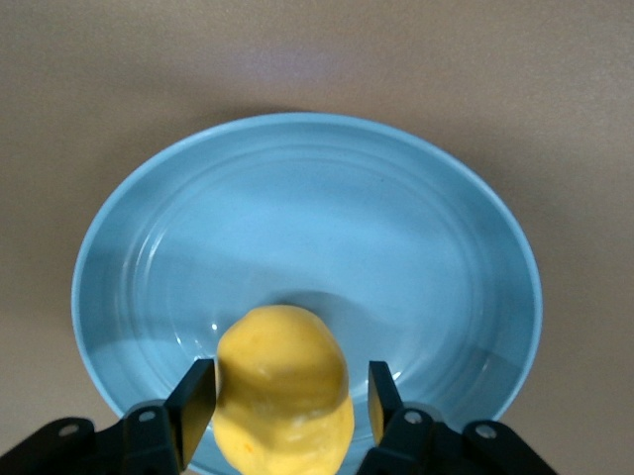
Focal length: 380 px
Tell me the end-effector-frame translation to the light-blue plate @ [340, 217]. Report lengths in cm. right 2.0; up 6.9; forward 0.4
